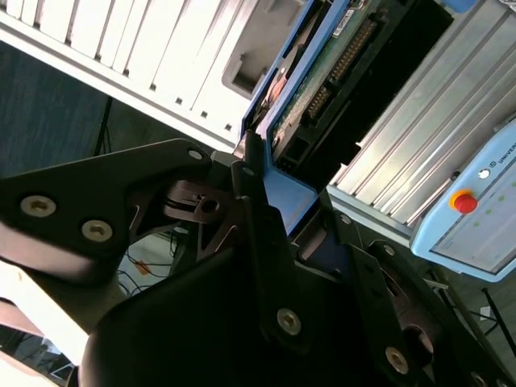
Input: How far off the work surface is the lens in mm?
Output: 459
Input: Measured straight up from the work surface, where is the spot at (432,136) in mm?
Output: 0
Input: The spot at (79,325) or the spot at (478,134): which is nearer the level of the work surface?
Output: spot at (478,134)
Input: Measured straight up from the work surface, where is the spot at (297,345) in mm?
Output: 420
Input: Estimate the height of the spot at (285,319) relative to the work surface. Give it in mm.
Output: 415
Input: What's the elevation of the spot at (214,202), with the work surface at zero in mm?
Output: 365
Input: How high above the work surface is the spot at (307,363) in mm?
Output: 420
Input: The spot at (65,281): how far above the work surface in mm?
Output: 411
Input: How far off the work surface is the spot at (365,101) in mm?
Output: 336
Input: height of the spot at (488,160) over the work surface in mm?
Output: 40
